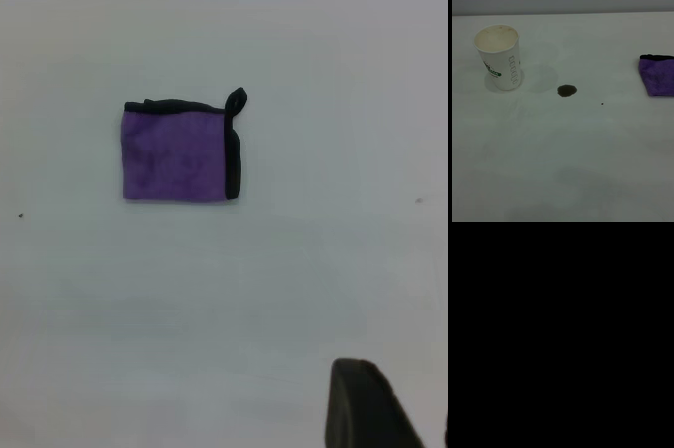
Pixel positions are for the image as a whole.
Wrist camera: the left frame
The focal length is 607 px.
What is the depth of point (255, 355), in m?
0.50
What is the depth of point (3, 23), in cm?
71.7
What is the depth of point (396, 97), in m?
0.63
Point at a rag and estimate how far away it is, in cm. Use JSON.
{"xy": [178, 152], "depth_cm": 60.4}
